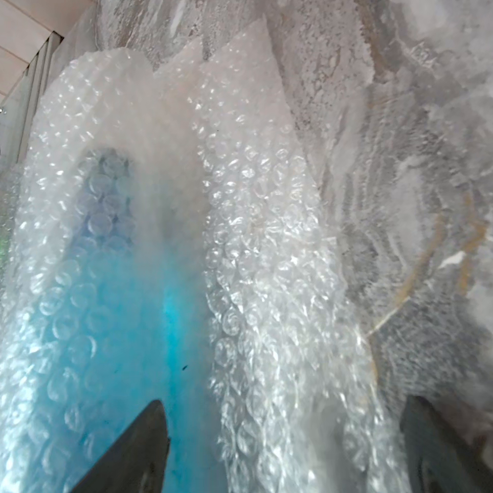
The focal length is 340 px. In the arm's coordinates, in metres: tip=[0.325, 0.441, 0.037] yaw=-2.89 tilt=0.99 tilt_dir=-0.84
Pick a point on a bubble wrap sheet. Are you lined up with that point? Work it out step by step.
Bubble wrap sheet: at (256, 367)
Going straight down, the gripper lands at: (331, 412)
Error right in the image ≈ -0.033 m
Error up in the image ≈ 0.013 m
Image right, in the arm's axes = (cos(yaw), sin(yaw)) = (cos(-2.89), sin(-2.89)) = (-0.969, -0.249)
Image up, in the arm's axes = (-sin(yaw), cos(yaw)) = (0.249, -0.969)
Move = error right × image right + error up × image up = -0.033 × (-0.969, -0.249) + 0.013 × (0.249, -0.969) = (0.035, -0.004) m
Goal = tip + move = (0.325, 0.441) + (0.035, -0.004) = (0.360, 0.437) m
Distance to move = √(0.035² + (-0.004)²) = 0.035 m
Lined up (within 0.02 m)? 0.035 ≥ 0.02, so no
